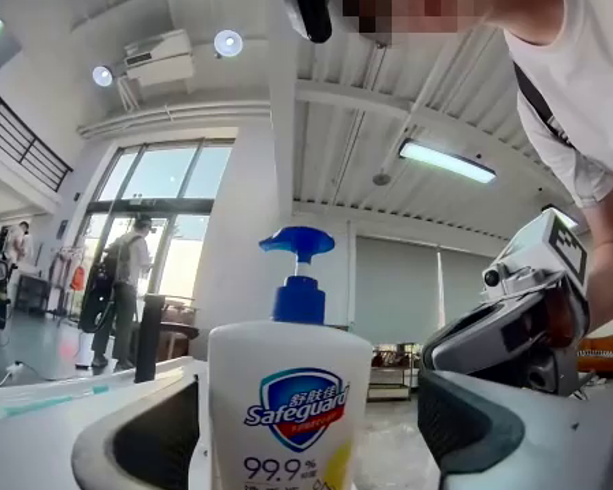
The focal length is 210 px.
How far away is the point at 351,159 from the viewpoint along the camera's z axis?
2.625 metres

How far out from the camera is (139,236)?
1817 millimetres

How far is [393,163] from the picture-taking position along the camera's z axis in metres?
2.565

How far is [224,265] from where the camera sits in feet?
10.132

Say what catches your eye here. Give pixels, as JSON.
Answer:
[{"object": "bottle", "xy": [291, 442]}]

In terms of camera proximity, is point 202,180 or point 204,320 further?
point 202,180

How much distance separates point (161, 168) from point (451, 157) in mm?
5373

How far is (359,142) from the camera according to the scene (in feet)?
7.754

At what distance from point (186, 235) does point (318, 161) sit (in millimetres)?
2686

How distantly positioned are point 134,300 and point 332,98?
2.626m

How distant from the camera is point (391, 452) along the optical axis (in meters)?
1.000

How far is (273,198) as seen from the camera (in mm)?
3637

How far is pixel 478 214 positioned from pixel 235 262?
440.1 cm

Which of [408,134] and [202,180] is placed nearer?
[408,134]

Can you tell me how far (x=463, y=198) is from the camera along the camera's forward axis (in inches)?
114.68

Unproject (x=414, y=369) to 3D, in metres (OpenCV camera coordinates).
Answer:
(1.693, 1.890, 2.596)

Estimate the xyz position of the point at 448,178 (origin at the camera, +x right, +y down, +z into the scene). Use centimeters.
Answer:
(201.1, -101.8, 258.9)

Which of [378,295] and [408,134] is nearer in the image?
[408,134]
